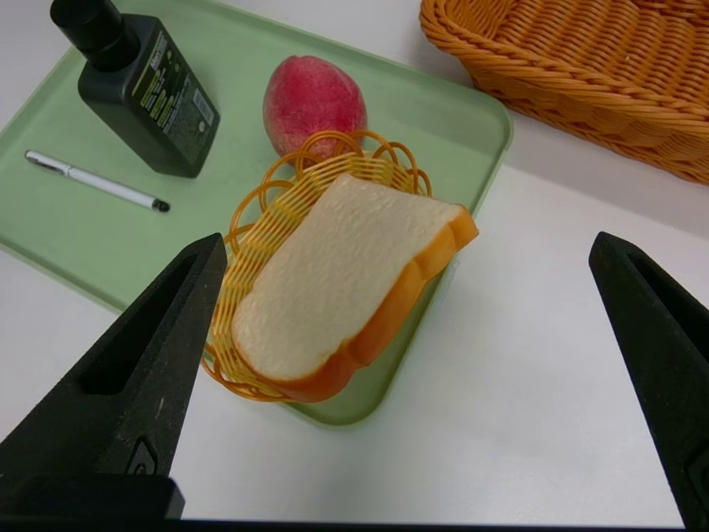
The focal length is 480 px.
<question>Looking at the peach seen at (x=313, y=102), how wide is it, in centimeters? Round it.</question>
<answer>approximately 6 cm</answer>
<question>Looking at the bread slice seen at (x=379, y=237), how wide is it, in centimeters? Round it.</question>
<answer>approximately 13 cm</answer>
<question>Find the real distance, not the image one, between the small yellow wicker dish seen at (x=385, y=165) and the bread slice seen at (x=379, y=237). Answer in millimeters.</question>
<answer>approximately 75 mm</answer>
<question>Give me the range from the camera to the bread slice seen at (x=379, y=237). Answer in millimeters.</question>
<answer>approximately 262 mm</answer>
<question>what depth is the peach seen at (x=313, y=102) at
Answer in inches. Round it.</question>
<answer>approximately 12 in</answer>
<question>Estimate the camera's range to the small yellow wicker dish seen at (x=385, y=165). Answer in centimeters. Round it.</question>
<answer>approximately 32 cm</answer>
